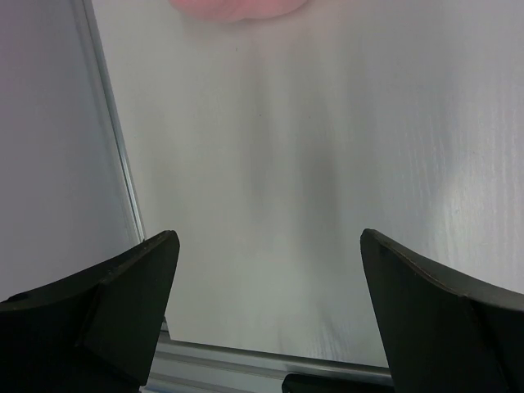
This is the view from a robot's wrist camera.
**Question:** Does the pale pink striped toy lie on the left-hand or right-hand side of the gripper?
**Answer:** Left.

**Question:** how far forward must the claw go to be level with the pale pink striped toy
**Answer:** Approximately 17.5 centimetres.

